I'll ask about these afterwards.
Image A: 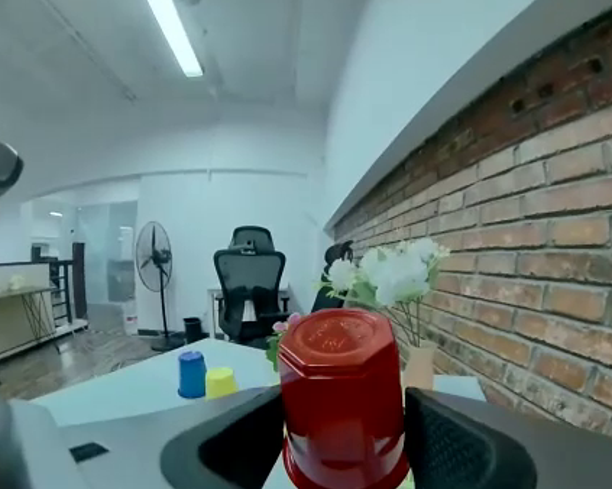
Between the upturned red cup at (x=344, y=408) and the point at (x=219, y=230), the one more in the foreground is the upturned red cup at (x=344, y=408).
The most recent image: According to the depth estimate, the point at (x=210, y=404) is 64 mm from the camera.
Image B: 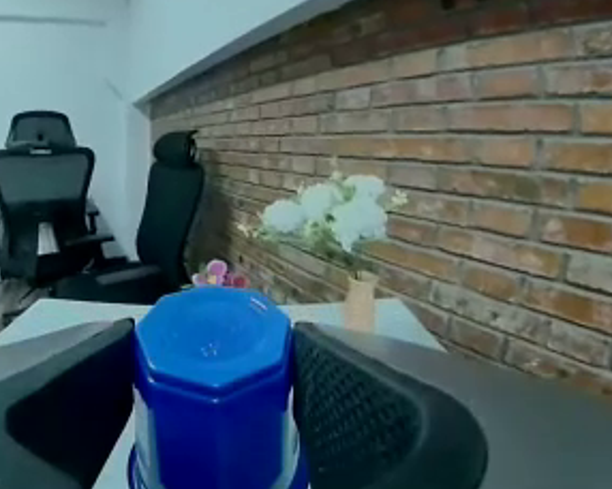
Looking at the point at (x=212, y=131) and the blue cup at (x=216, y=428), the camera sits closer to the blue cup at (x=216, y=428).
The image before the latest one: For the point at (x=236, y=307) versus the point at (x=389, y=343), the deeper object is the point at (x=236, y=307).
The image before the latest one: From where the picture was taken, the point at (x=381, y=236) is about 1114 mm away.
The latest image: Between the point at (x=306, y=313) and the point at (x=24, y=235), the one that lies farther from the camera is the point at (x=24, y=235).
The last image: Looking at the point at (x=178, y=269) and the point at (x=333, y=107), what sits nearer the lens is the point at (x=333, y=107).
